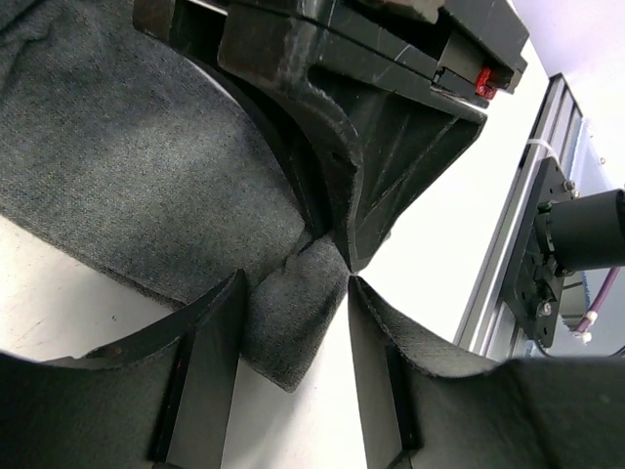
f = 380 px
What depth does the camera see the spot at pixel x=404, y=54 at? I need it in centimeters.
8.1 centimeters
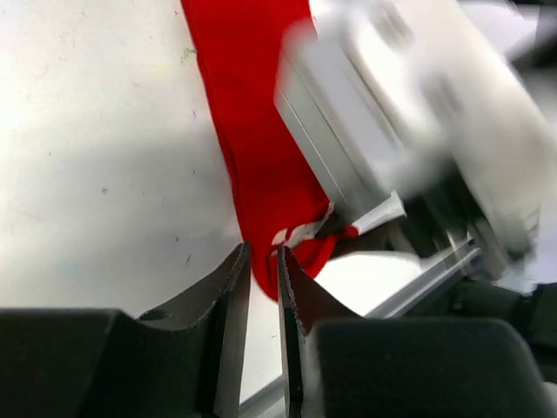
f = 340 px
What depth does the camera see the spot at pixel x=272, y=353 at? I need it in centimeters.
23.4 centimeters
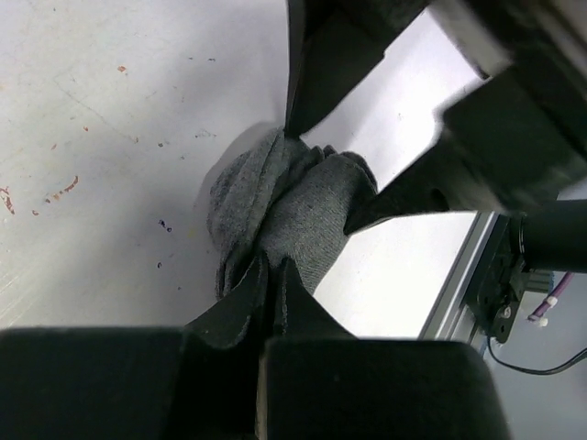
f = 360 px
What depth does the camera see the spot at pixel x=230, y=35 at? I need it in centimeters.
16.5 centimeters
